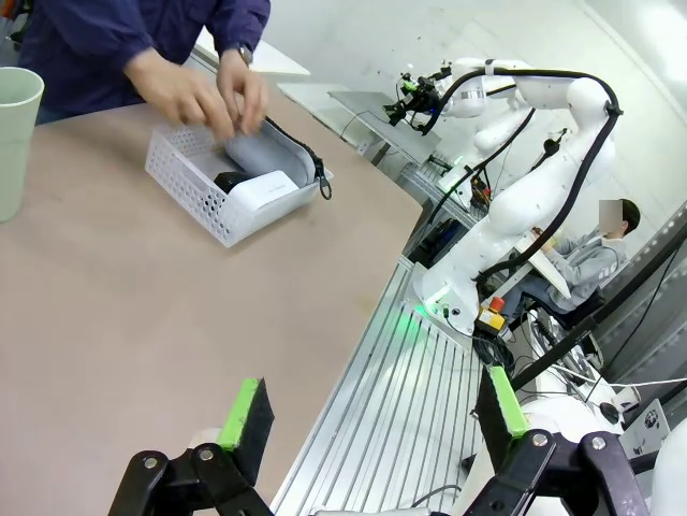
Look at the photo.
range offset point [338, 273] behind the tan bench near [129, 323] (cm) = 29.0
estimated 3D distance, the tan bench near [129, 323] to the ribbed metal deck near [397, 377] (cm) = 54.4
the ribbed metal deck near [397, 377] camera depth (cm) = 76.0
depth at point [362, 256] (cm) = 73.7
Euclidean point [608, 122]–point [362, 256] (cm) = 59.9
depth excess of point [402, 133] over point [50, 241] (cm) = 172.4
range to point [114, 454] (cm) = 26.8
